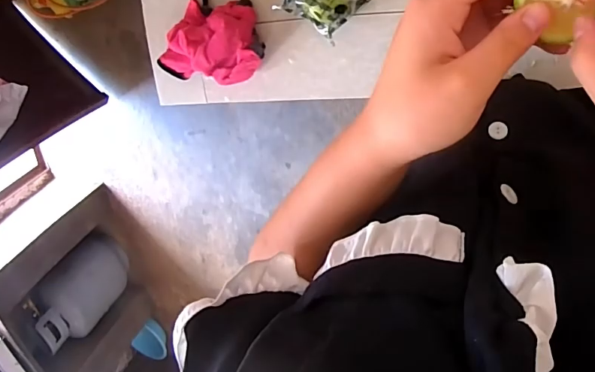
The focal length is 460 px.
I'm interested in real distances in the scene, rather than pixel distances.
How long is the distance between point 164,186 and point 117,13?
0.784 metres

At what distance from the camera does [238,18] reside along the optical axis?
58.2 cm

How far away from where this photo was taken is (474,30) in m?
0.217

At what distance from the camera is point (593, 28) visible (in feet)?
0.553

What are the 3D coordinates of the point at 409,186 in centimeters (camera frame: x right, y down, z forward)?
(7.7, 0.1, 31.0)

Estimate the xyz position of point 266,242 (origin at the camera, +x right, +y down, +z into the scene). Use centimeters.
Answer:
(-2.5, 4.2, 34.9)

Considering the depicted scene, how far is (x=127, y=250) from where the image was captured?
243.1cm

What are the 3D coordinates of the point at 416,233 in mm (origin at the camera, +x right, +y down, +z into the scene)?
(64, 27, 246)

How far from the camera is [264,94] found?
66.2cm

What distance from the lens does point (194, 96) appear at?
719mm

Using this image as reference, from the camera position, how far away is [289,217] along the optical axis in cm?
32.4

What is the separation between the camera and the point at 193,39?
59.3 cm

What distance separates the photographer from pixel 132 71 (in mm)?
1891
